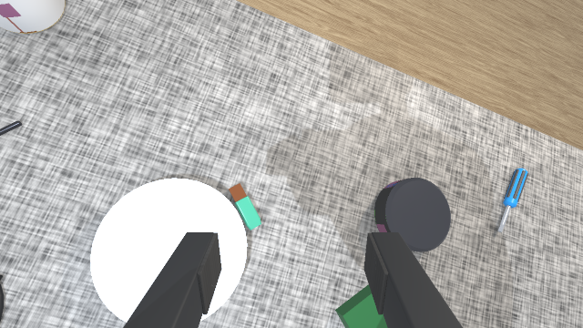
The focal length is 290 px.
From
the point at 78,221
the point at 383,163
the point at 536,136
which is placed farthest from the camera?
the point at 536,136

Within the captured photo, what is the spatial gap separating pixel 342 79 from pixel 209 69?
16.9 cm

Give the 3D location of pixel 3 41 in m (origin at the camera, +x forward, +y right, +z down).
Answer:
(0.306, -0.301, -0.128)

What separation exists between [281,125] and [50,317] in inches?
11.61

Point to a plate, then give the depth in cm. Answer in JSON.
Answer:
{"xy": [156, 235], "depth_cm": 30.0}

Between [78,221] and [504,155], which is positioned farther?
[504,155]

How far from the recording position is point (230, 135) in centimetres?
34.0

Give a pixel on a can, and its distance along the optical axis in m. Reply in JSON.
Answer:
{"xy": [414, 213], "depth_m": 0.334}

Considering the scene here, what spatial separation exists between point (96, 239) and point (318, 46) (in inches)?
13.10

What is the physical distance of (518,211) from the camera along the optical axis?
0.409 meters

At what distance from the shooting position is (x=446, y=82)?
1.234 meters

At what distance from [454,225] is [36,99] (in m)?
0.502

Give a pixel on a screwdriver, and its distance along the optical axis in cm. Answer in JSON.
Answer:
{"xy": [513, 193], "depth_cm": 39.6}

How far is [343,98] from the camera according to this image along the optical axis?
15.02 inches

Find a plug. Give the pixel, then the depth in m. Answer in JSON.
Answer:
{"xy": [245, 207], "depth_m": 0.315}

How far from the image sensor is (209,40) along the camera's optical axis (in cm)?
35.6

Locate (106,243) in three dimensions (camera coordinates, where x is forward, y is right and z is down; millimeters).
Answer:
(276, -174, 75)

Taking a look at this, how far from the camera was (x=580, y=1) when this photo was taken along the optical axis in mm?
1522

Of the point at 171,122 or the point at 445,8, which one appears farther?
the point at 445,8

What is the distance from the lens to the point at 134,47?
1.098ft

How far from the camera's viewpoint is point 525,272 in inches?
15.45
